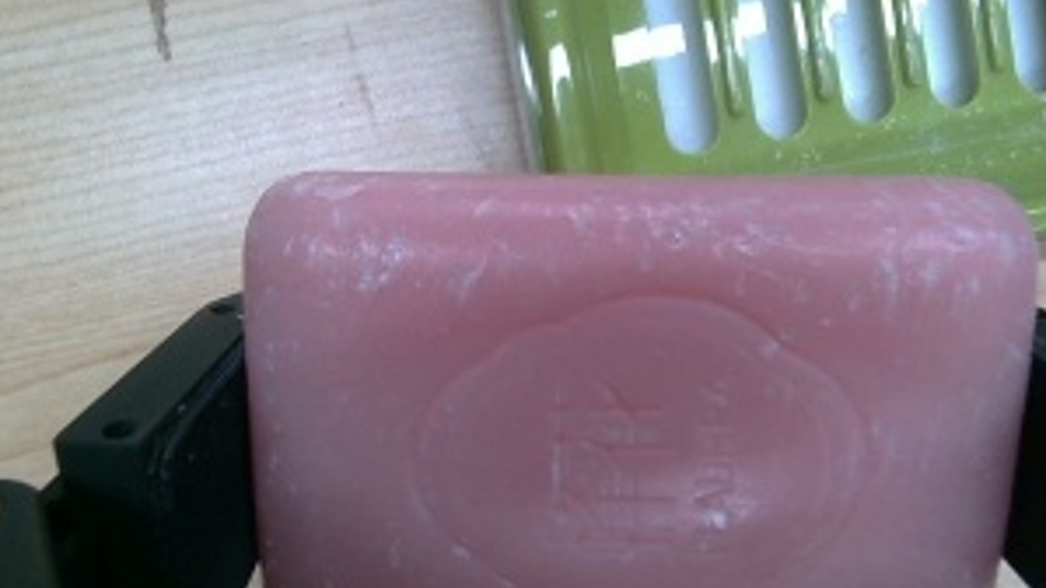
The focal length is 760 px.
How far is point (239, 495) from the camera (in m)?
0.08
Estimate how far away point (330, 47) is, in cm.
14.7
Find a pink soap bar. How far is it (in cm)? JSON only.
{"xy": [641, 393], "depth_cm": 7.1}
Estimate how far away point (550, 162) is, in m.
0.12
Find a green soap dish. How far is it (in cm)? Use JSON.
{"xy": [1012, 40], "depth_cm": 14.7}
